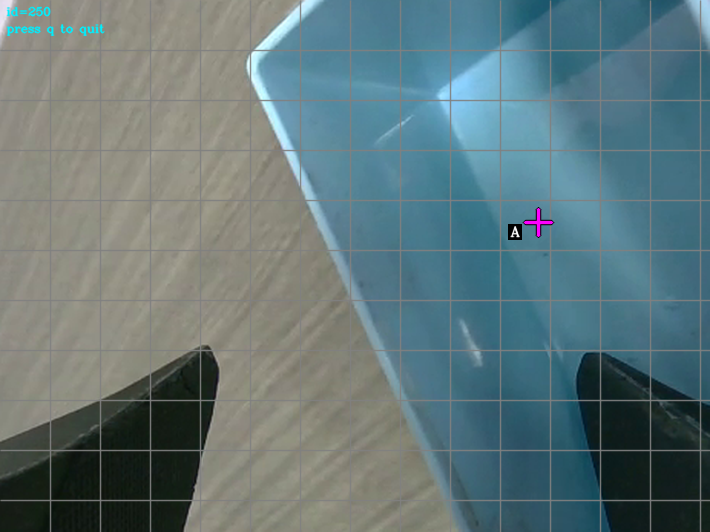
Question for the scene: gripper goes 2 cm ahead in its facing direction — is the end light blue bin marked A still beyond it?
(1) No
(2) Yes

2

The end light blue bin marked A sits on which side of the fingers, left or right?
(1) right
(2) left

1

